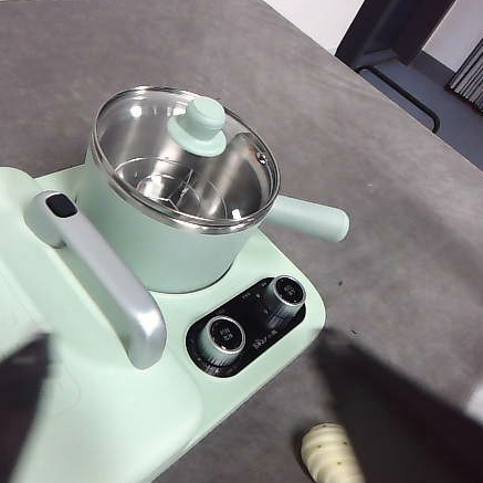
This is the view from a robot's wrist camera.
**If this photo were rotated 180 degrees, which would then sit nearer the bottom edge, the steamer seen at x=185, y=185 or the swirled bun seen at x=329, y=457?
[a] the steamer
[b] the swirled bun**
[a] the steamer

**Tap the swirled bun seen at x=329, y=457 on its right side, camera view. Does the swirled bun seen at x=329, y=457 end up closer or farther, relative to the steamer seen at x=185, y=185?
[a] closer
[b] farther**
[a] closer

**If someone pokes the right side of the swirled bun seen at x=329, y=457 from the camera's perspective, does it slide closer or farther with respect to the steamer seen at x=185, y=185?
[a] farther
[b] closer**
[b] closer

